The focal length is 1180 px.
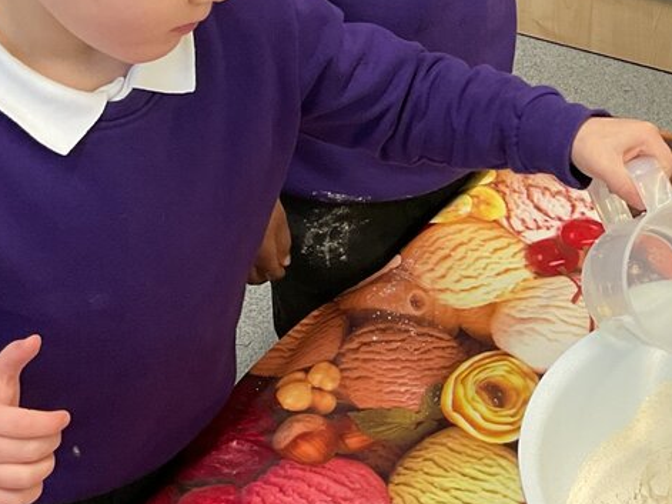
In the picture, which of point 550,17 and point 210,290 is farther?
point 550,17

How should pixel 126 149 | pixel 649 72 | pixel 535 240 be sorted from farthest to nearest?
pixel 649 72
pixel 535 240
pixel 126 149

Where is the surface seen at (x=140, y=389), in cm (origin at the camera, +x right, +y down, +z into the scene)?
(-10, 7, 63)

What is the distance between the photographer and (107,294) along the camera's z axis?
0.58 meters

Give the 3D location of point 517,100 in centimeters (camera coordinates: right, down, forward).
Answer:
(10, -8, 66)

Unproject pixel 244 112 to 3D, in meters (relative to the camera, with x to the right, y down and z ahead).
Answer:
(-0.05, -0.07, 0.62)

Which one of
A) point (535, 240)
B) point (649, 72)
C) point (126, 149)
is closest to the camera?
point (126, 149)

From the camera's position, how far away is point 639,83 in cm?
190

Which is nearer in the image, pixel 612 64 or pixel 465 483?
pixel 465 483

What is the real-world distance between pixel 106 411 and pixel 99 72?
0.61ft

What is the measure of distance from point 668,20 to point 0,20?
1.53 m

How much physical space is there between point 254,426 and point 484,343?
5.8 inches

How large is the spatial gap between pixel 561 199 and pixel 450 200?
0.09m

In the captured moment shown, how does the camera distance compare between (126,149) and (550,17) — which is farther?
(550,17)

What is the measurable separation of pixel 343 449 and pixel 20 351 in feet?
0.71

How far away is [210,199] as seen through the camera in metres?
0.61

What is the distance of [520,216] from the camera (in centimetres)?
79

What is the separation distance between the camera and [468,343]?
0.70 metres

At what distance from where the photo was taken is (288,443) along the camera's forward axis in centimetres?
64

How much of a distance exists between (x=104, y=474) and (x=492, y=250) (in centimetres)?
28

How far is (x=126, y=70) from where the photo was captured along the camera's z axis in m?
0.57

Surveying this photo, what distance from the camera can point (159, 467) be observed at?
680 mm

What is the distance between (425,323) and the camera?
711 millimetres
